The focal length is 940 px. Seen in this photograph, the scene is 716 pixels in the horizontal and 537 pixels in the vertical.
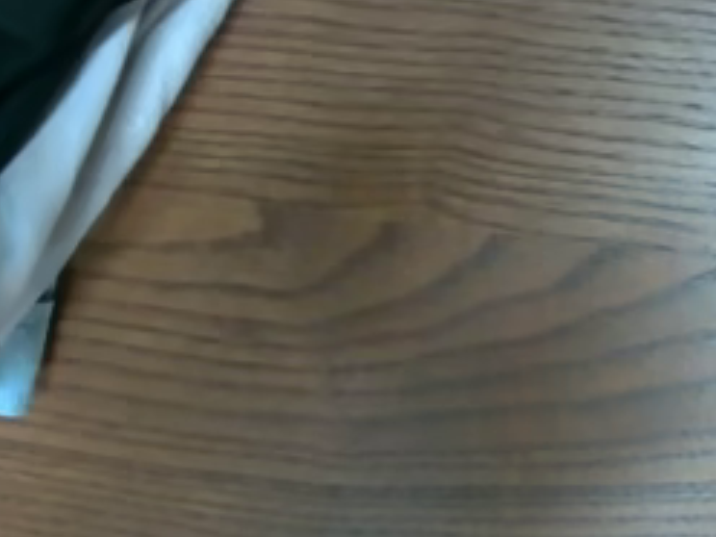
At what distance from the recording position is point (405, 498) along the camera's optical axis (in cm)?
27.7

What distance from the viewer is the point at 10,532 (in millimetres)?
310

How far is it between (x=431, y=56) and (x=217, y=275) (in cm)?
8.8

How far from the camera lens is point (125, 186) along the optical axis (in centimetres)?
28.6

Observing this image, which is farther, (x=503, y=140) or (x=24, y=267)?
(x=503, y=140)

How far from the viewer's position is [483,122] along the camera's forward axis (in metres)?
0.258

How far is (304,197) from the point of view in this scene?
0.895ft

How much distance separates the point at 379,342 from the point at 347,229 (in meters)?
0.033

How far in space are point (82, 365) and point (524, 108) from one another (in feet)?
0.500

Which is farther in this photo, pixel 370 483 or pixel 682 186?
pixel 370 483

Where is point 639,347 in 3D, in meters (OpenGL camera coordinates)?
(0.079, -0.022, -0.254)

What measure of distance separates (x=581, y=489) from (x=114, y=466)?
0.143 meters

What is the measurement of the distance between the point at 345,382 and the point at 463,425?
0.037 metres

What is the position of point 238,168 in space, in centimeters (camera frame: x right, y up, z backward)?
(-3.3, 2.8, -27.7)

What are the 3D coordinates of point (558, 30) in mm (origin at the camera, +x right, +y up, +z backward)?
(54, 64, -250)

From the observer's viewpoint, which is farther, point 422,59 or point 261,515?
point 261,515

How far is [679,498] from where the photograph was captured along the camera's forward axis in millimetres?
256

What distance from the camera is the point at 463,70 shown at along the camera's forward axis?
25.7 centimetres

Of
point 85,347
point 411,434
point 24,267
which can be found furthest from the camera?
point 85,347

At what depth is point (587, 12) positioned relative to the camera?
0.247 m

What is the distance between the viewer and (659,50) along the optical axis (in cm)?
24.4

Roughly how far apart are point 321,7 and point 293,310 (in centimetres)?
8.5

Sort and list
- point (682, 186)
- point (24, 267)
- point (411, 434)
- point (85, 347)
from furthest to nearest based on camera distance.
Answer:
point (85, 347) → point (411, 434) → point (682, 186) → point (24, 267)
